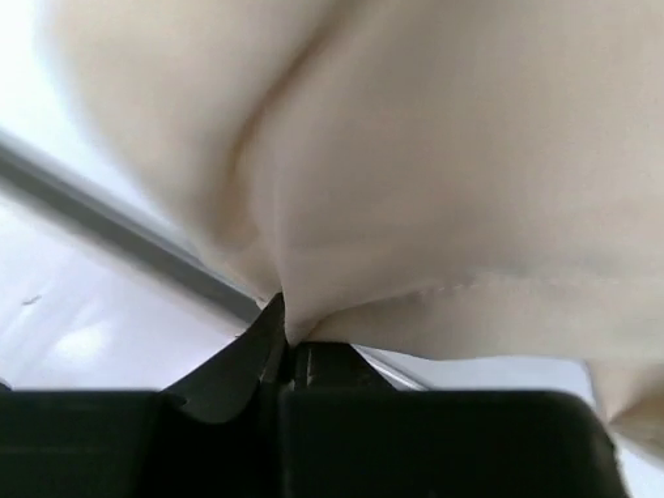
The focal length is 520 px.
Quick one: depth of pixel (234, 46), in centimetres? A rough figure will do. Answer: That's 13 cm.
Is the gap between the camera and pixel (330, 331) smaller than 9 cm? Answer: No.
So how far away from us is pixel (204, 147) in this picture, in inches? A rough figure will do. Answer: Pixel (204, 147) sits about 6 in away.
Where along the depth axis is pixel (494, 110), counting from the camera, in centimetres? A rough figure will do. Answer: Close to 12 cm.
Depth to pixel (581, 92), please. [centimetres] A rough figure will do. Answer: Roughly 11 cm.
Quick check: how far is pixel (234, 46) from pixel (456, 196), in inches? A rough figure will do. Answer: ~3 in
